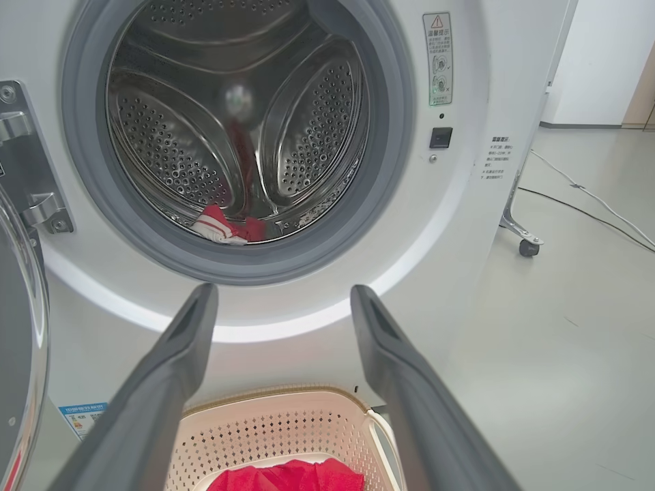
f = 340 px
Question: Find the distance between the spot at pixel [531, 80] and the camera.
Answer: 31.0 centimeters from the camera.

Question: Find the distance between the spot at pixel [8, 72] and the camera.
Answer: 21.3 centimeters from the camera.

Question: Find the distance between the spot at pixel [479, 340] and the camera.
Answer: 72.3 centimeters from the camera.

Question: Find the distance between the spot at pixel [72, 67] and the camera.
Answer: 22.4 centimeters from the camera.

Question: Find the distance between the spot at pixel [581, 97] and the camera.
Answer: 278.0 centimeters from the camera.

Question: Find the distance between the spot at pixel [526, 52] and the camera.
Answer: 29.5 centimeters from the camera.

